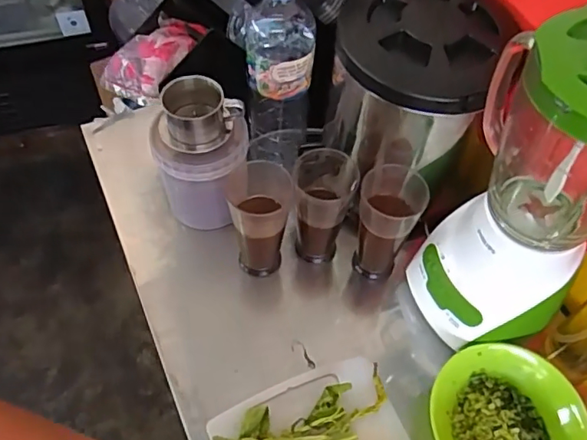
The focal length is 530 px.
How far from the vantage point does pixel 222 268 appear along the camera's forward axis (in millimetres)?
750

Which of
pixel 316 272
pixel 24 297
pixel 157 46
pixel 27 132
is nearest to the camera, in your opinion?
pixel 157 46

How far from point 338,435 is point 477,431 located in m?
0.155

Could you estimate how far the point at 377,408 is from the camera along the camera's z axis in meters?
0.628

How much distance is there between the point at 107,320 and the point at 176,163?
0.970 m

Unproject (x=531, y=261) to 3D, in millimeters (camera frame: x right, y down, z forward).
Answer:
(269, 46, 596)

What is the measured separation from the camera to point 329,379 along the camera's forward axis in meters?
0.659

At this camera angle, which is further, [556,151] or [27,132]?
[27,132]

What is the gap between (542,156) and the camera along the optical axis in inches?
22.00

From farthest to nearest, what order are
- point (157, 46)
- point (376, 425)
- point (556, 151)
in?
point (157, 46) > point (376, 425) > point (556, 151)

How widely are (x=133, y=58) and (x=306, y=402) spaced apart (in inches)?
19.18

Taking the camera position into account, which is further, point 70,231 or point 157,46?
point 70,231

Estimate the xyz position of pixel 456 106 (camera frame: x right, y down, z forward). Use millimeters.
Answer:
(176, -122, 567)

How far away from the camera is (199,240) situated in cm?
77.2

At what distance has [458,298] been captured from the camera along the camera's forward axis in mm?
636

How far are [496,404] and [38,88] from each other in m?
1.629

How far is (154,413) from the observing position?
1.347 m

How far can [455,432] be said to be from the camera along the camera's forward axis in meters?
0.604

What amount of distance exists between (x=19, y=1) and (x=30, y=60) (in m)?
0.170

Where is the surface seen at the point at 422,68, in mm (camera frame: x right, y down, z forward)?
(139, -164, 567)

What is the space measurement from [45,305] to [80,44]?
801 millimetres

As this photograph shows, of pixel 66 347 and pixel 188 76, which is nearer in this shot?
pixel 188 76

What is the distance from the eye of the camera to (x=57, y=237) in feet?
5.340
